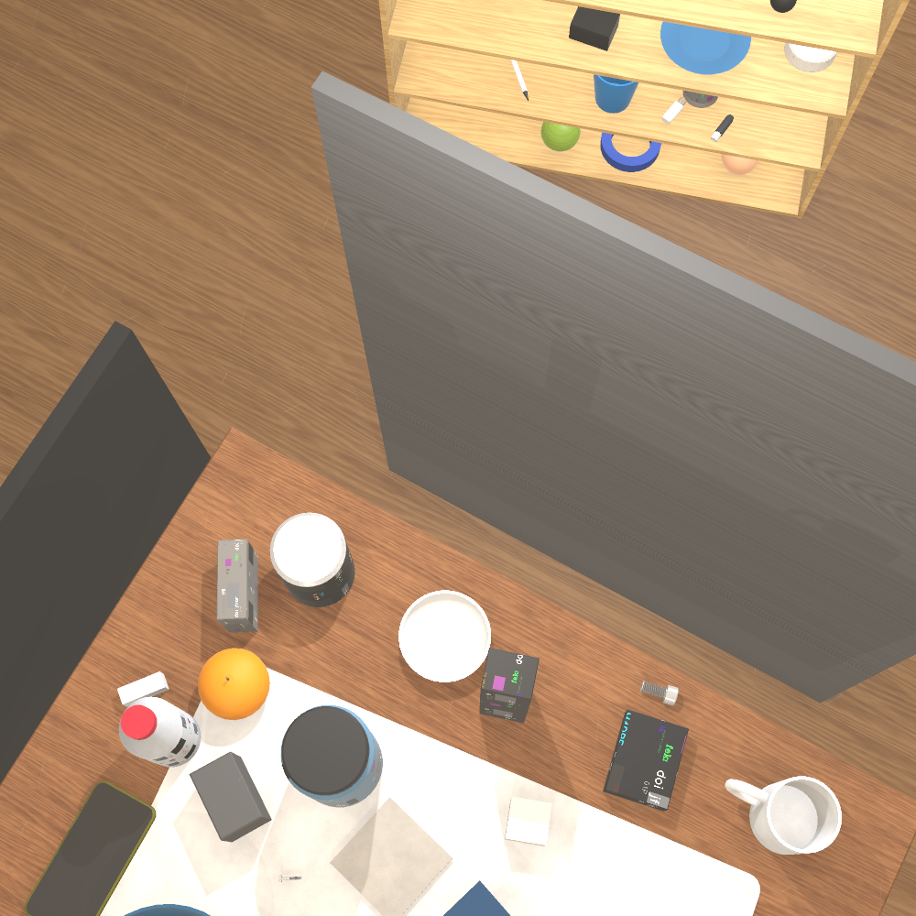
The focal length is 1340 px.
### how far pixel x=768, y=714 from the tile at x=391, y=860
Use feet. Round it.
The distance of pixel x=768, y=714 from the tile at x=391, y=860 is about 4 feet.

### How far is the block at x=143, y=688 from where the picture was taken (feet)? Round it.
The block at x=143, y=688 sits 4 feet from the camera.

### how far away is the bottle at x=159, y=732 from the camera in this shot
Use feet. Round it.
Along the camera's viewing axis, the bottle at x=159, y=732 is 4 feet out.

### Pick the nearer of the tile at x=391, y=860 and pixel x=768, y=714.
In this photo, of the tile at x=391, y=860 and pixel x=768, y=714, the one closer to the camera is the tile at x=391, y=860.

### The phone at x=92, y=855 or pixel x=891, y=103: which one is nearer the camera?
Measured from the camera, the closer of the phone at x=92, y=855 and pixel x=891, y=103 is the phone at x=92, y=855.

